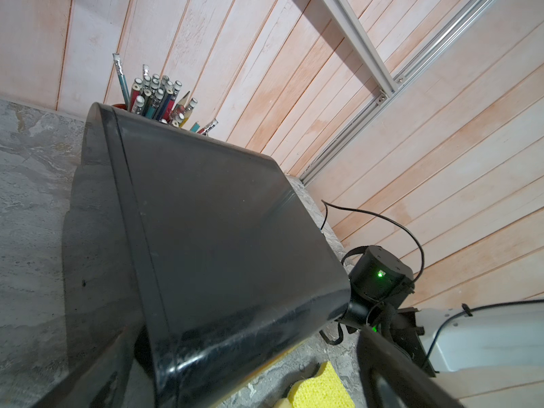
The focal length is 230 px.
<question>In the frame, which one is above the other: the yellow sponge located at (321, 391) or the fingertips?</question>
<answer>the fingertips</answer>
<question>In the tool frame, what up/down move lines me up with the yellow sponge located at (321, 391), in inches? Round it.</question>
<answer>down: 11 inches</answer>
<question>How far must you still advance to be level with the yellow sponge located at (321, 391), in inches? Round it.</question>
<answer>4 inches</answer>
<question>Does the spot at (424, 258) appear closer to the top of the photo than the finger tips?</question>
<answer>yes</answer>
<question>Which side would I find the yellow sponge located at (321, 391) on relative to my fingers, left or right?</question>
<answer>right</answer>
